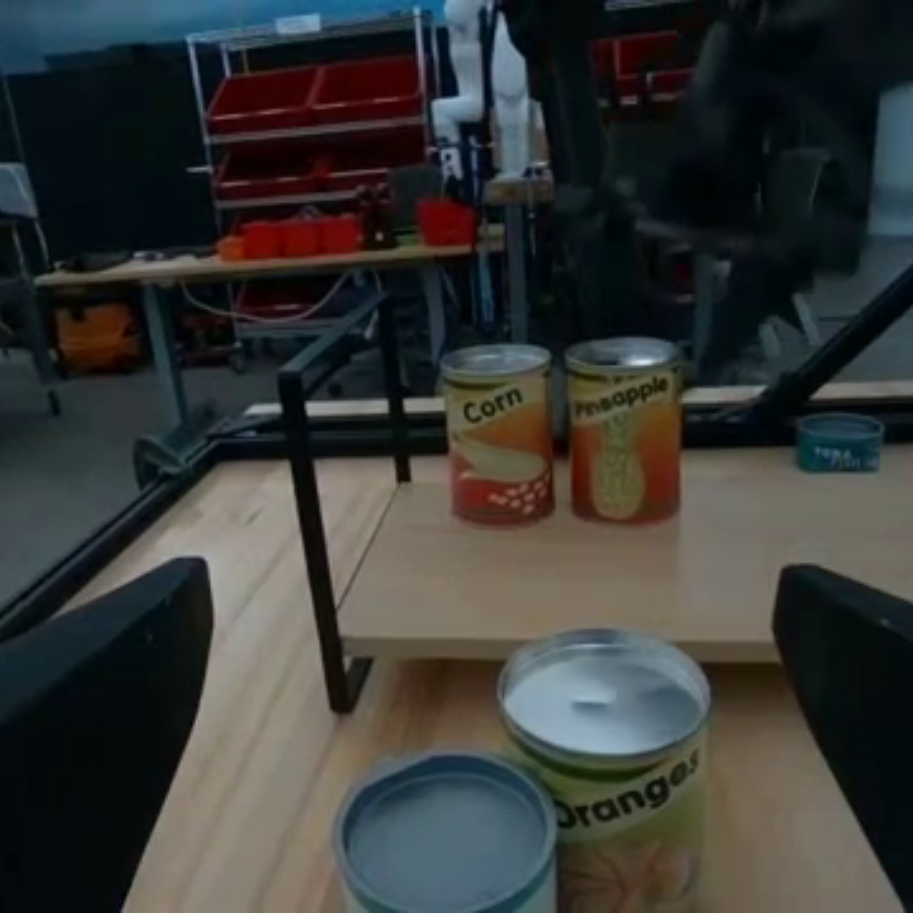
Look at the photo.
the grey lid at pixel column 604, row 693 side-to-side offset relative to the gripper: Right by 4 centimetres.
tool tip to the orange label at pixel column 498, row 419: 37 centimetres.
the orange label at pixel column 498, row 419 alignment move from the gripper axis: Right by 2 centimetres; down by 8 centimetres.
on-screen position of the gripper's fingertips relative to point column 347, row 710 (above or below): Above.
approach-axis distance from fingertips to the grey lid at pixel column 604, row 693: 13 centimetres.
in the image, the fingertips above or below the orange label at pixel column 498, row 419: Below.
